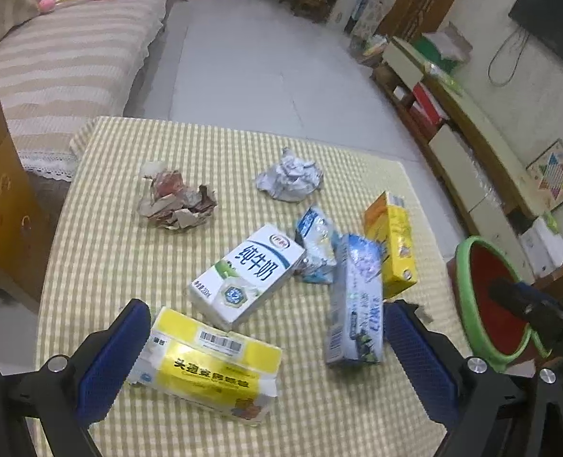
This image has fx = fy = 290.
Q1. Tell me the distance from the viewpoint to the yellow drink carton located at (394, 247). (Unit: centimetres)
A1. roughly 32.8 cm

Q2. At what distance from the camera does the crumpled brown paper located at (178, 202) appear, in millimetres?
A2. roughly 287 mm

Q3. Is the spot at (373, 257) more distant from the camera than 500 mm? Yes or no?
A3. no

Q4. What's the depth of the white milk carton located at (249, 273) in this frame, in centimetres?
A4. roughly 26.6 cm

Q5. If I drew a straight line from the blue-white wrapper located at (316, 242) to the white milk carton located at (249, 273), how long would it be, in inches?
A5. roughly 3.7 in

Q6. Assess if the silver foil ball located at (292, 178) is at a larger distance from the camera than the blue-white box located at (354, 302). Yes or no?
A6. yes

